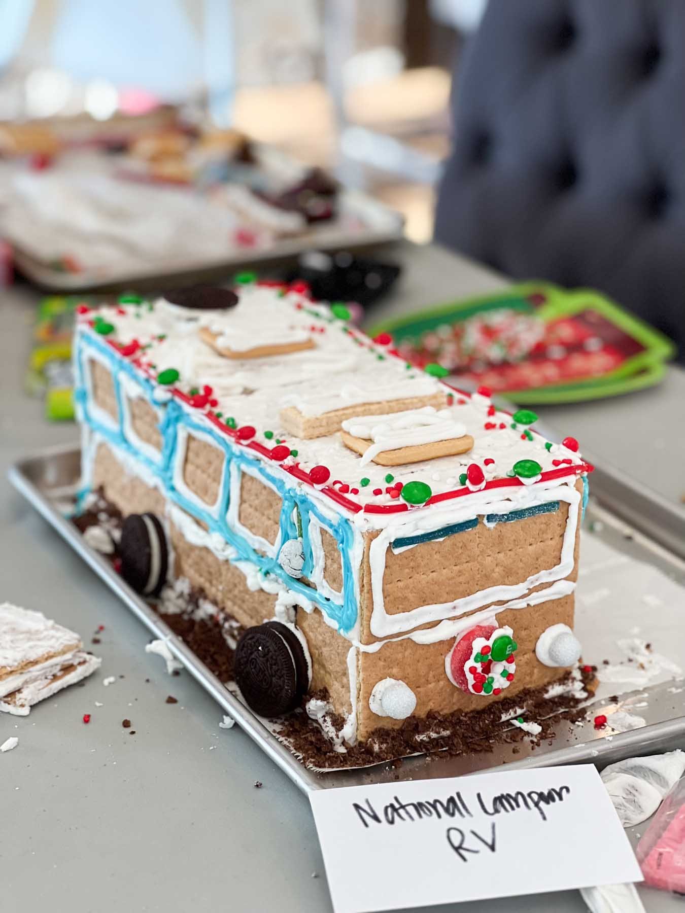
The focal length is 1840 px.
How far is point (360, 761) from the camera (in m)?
0.680
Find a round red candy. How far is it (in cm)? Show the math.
Pixel: (466, 656)
Edge pixels: (457, 687), (478, 625)
Size in pixels = √((478 - 457)² + (687 - 625)²) = 65 px
Actual size ≈ 2.5 cm
Depth = focal length × actual size / size in pixels = 1840 × 2.5 / 65 = 70.8 cm
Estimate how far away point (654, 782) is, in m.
0.685
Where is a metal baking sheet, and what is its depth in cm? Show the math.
Pixel: (236, 260)
Edge pixels: (38, 285), (400, 214)
Size in pixels = √((400 - 38)² + (285 - 214)²) = 369 px
Actual size ≈ 24.1 cm
Depth = focal length × actual size / size in pixels = 1840 × 24.1 / 369 = 120.2 cm
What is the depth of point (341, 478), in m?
0.683
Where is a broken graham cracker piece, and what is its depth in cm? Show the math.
Pixel: (352, 412)
Edge pixels: (283, 426), (446, 399)
Size in pixels = √((446 - 283)² + (426 - 399)²) = 165 px
Actual size ≈ 6.5 cm
Depth = focal length × actual size / size in pixels = 1840 × 6.5 / 165 = 72.5 cm
